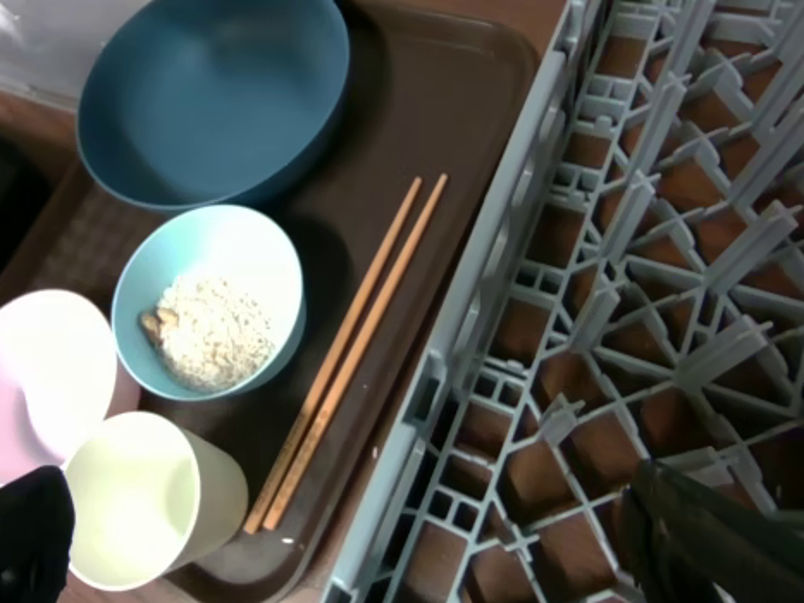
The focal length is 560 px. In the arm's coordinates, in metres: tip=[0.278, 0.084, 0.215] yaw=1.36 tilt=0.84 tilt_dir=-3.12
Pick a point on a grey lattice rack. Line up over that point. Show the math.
Grey lattice rack: at (687, 259)
Where the gripper would land: (439, 525)
Error right in the picture ≈ 0.141 m
Error up in the picture ≈ 0.134 m
Picture right, in the arm's axes = (cos(yaw), sin(yaw)) = (cos(1.36), sin(1.36)) = (0.209, 0.978)
Picture up, in the arm's axes = (-sin(yaw), cos(yaw)) = (-0.978, 0.209)
Move = error right × picture right + error up × picture up = 0.141 × (0.209, 0.978) + 0.134 × (-0.978, 0.209) = (-0.102, 0.166) m
Target = tip + move = (0.278, 0.084) + (-0.102, 0.166) = (0.176, 0.250) m
Length of the move = √((-0.102)² + 0.166²) = 0.195 m
Lined up already (within 0.02 m)? 0.195 ≥ 0.02, so no
